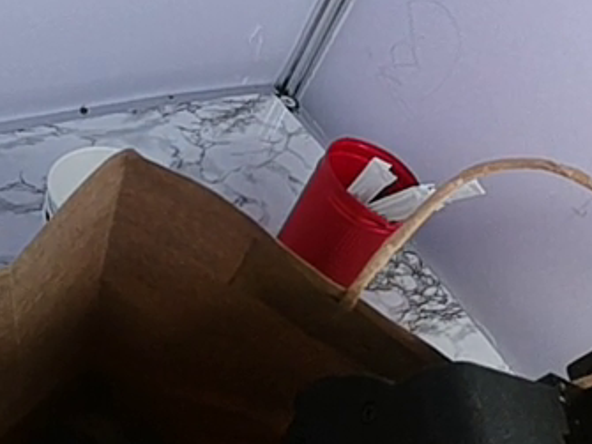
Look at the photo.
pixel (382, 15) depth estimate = 80 cm
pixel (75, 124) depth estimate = 67 cm
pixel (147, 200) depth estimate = 22 cm
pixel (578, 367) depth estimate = 18 cm
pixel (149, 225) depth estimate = 23 cm
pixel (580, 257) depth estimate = 67 cm
